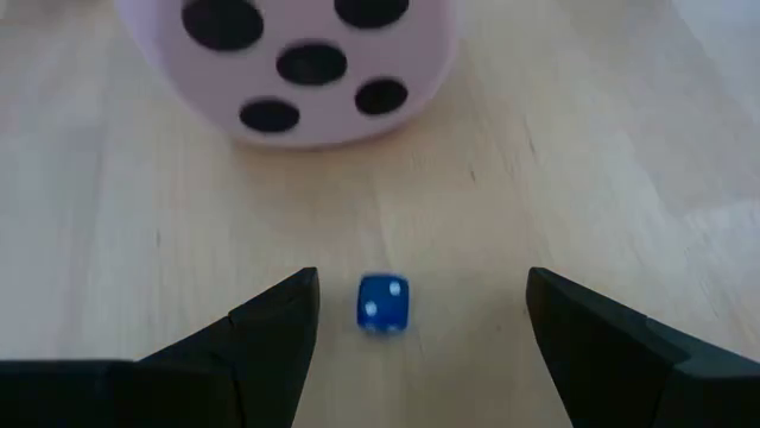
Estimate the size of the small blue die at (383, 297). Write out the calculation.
Physical span ≈ 1.6 cm
Edges: (383, 274), (383, 332)
Span in pixels = 332 - 274 = 58 px
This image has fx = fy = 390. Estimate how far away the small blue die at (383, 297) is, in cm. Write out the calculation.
Distance = focal length * physical span / span in pixels = 390 * 1.6 / 58 = 10.8 cm
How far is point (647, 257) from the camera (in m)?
0.13
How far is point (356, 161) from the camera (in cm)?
14.0
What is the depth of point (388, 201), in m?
0.13
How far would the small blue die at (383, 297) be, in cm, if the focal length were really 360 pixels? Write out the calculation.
Distance = focal length * physical span / span in pixels = 360 * 1.6 / 58 = 9.9 cm
